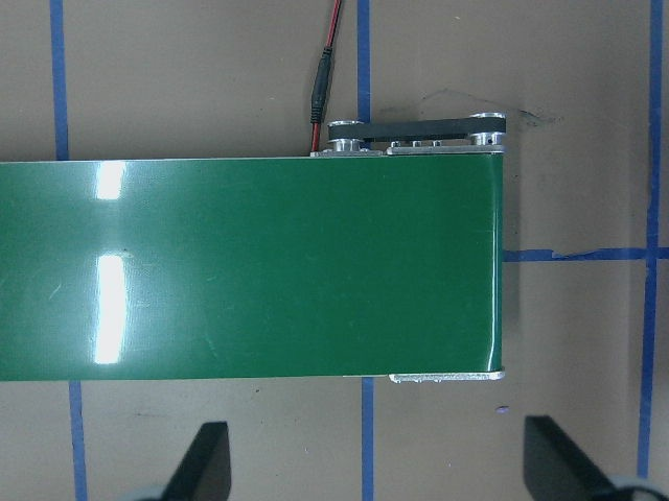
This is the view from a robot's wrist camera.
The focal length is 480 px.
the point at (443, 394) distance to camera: 41 cm
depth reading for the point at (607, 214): 40 cm
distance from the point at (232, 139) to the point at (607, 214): 31 cm
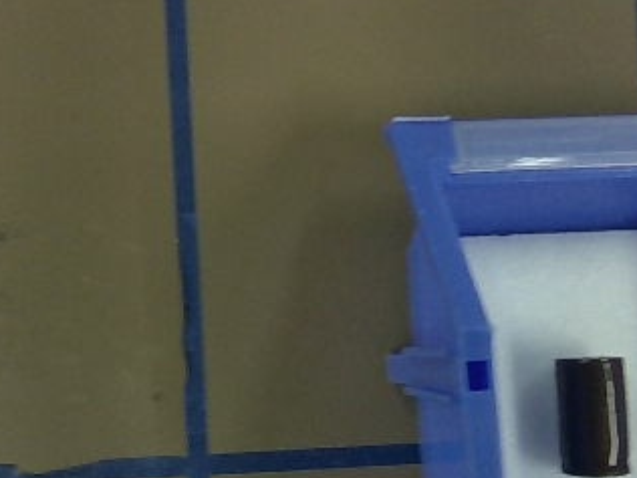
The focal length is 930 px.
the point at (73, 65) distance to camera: 44 cm
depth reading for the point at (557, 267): 45 cm
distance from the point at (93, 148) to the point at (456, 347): 21 cm
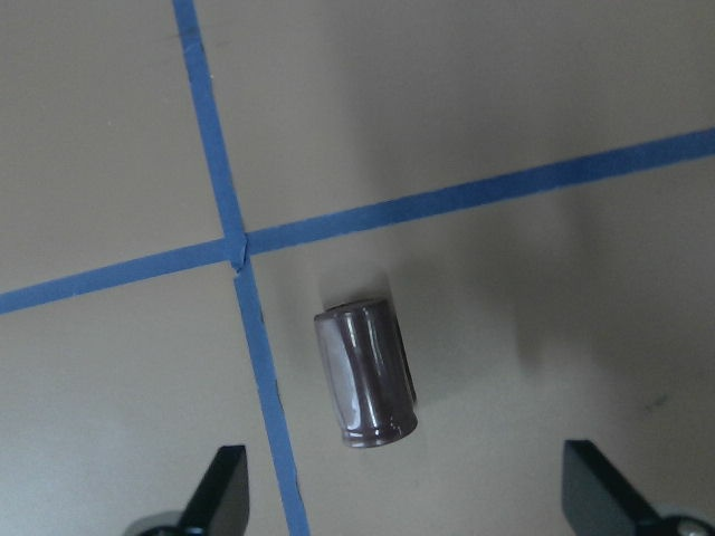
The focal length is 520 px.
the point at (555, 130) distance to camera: 19 cm
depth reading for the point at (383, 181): 21 cm
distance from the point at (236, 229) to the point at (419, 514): 14 cm
